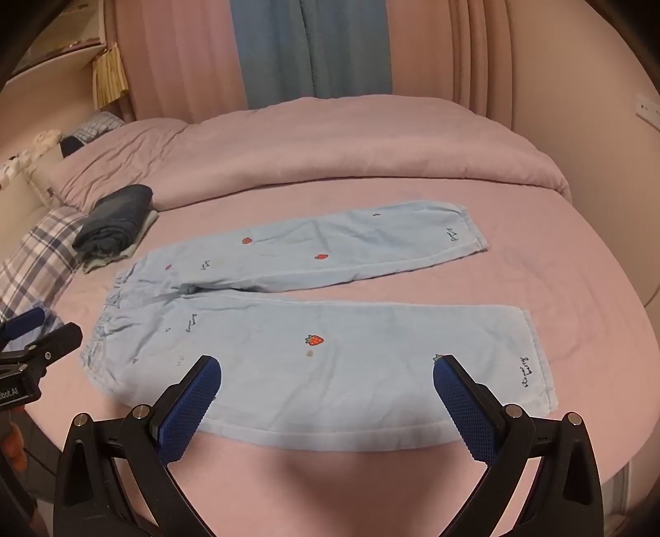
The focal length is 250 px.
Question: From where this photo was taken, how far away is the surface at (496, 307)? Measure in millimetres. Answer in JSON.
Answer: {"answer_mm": 259}

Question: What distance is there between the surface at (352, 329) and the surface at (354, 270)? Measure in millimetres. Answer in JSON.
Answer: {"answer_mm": 85}

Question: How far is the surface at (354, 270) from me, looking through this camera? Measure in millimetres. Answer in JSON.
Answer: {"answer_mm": 323}

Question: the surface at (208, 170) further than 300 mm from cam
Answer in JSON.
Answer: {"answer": true}

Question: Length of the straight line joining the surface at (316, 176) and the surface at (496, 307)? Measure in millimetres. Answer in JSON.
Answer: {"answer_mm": 409}

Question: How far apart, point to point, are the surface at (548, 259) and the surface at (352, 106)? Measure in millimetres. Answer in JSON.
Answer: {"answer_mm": 755}

